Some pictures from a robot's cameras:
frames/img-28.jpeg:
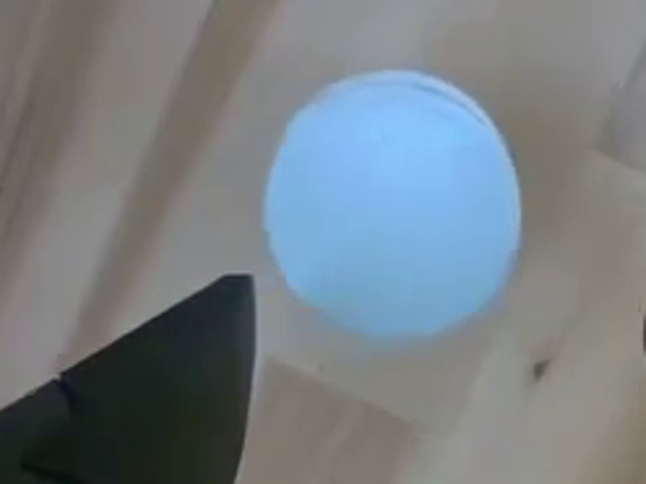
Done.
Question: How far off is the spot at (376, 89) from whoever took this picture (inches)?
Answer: approx. 4.5 inches

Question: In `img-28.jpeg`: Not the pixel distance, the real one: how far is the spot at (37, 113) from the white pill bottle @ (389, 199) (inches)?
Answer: approx. 4.1 inches

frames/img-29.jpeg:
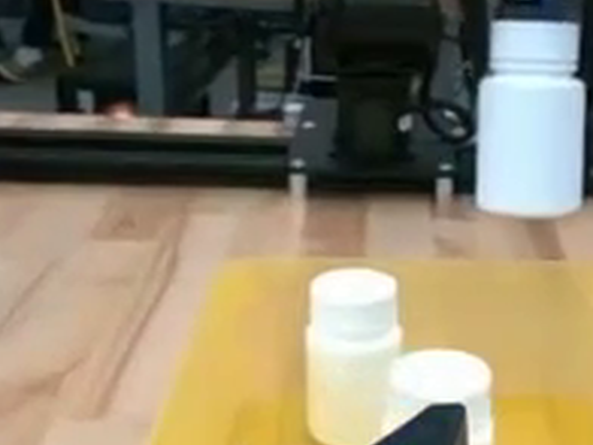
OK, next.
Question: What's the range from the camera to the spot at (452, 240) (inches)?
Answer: approx. 25.8 inches

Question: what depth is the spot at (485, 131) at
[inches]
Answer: approx. 14.2 inches

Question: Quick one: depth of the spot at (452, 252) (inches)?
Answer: approx. 25.1 inches

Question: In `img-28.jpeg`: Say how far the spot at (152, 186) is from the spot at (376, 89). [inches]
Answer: approx. 3.4 inches

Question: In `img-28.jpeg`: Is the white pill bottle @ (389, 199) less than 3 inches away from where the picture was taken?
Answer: nope

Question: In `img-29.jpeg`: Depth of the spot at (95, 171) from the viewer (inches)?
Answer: approx. 30.6 inches

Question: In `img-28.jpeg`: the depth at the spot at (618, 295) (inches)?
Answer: approx. 7.3 inches

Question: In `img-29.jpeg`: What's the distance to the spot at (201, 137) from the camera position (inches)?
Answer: approx. 32.5 inches

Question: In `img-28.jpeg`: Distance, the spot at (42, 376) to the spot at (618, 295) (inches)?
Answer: approx. 5.2 inches

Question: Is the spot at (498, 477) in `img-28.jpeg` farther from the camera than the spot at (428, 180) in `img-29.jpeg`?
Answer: nope

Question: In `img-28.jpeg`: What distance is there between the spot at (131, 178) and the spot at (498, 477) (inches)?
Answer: approx. 4.2 inches

